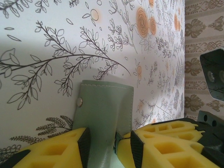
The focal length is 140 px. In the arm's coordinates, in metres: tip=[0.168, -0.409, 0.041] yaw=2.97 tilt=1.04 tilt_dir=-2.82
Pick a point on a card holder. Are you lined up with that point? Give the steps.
Card holder: pixel (105, 105)
Spot straight below the gripper: (101, 130)
Error right in the image ≈ 0.003 m
Error up in the image ≈ 0.019 m
Image right, in the arm's axes = (cos(yaw), sin(yaw)) = (cos(2.97), sin(2.97)) = (-0.985, 0.171)
Image up, in the arm's axes = (-sin(yaw), cos(yaw)) = (-0.171, -0.985)
Move = error right · image right + error up · image up = 0.003 · (-0.985, 0.171) + 0.019 · (-0.171, -0.985) = (-0.006, -0.018) m
Goal = tip + move = (0.168, -0.409) + (-0.006, -0.018) = (0.162, -0.427) m
Distance to move = √((-0.006)² + (-0.018)²) = 0.019 m
Lined up (within 0.02 m)? 0.019 < 0.02, so yes
